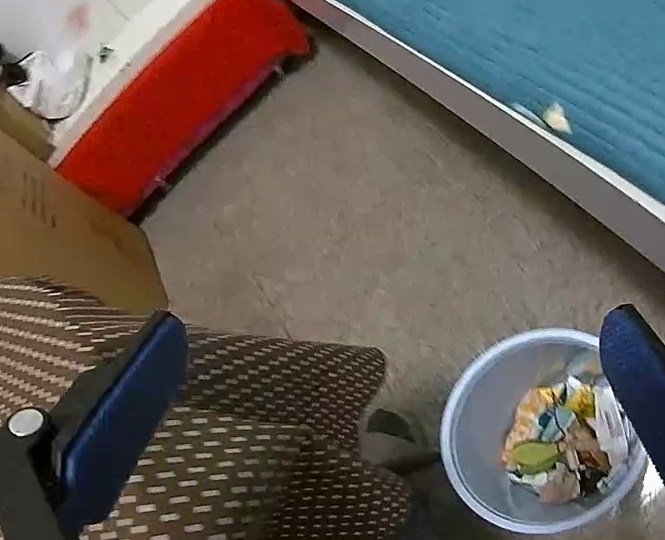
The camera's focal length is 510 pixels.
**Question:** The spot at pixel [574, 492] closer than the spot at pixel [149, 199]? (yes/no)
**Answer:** yes

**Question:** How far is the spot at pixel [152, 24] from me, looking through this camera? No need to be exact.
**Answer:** 127 centimetres

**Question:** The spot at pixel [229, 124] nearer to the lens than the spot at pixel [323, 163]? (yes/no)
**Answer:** no

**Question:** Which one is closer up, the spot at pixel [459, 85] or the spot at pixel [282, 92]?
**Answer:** the spot at pixel [459, 85]

